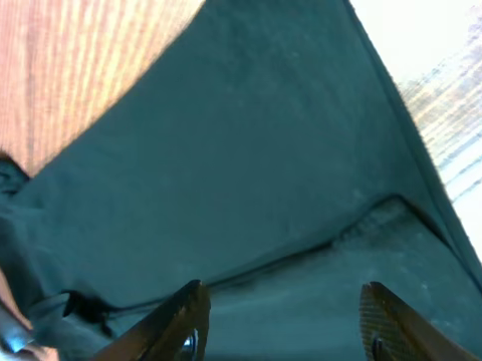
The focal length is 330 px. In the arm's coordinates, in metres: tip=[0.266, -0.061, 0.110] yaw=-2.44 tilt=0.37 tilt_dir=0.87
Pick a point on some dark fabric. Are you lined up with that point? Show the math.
Dark fabric: at (256, 143)
Spot straight below the gripper: (357, 150)
Error right in the image ≈ -0.067 m
Error up in the image ≈ -0.006 m, after correcting for the viewing angle (in raw pixels, the point is above the landing spot)
Image right, in the arm's axes = (cos(yaw), sin(yaw)) = (cos(-2.44), sin(-2.44)) = (-0.764, -0.645)
Image up, in the arm's axes = (-sin(yaw), cos(yaw)) = (0.645, -0.764)
Move = error right × image right + error up × image up = -0.067 × (-0.764, -0.645) + (-0.006) × (0.645, -0.764) = (0.047, 0.048) m
New position = tip + move = (0.266, -0.061) + (0.047, 0.048) = (0.313, -0.013) m
Length of the move = √(0.047² + 0.048²) = 0.067 m
Lined up (within 0.02 m)? 0.067 ≥ 0.02, so no
